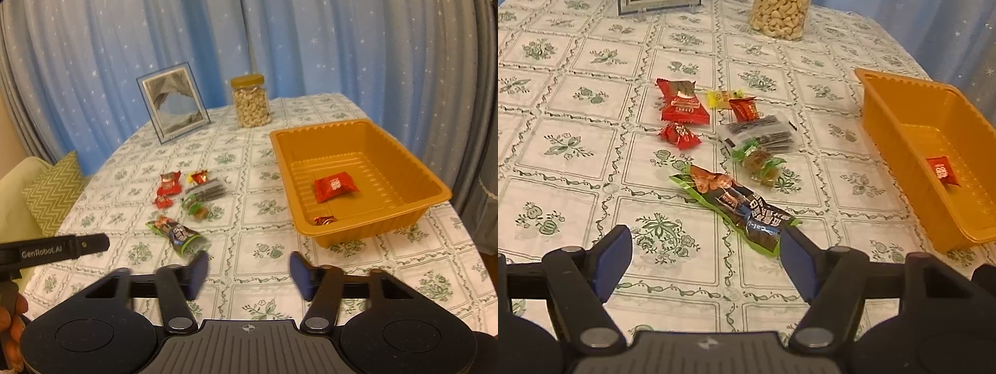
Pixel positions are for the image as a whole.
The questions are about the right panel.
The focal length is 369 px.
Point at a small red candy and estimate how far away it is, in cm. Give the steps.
Location: (680, 135)
Edge pixels: (666, 126), (693, 147)
Size in pixels = √((693 - 666)² + (147 - 126)²) = 34 px
True size ≈ 3.4 cm
Distance from the camera = focal length · true size / size in pixels = 369 · 3.4 / 34 = 36.9 cm
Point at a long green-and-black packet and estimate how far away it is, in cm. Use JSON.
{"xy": [737, 206], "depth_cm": 29.4}
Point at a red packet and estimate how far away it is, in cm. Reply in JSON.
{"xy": [683, 104], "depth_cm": 37.8}
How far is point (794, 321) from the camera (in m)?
0.240
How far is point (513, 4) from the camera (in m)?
0.547
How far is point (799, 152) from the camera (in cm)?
38.7
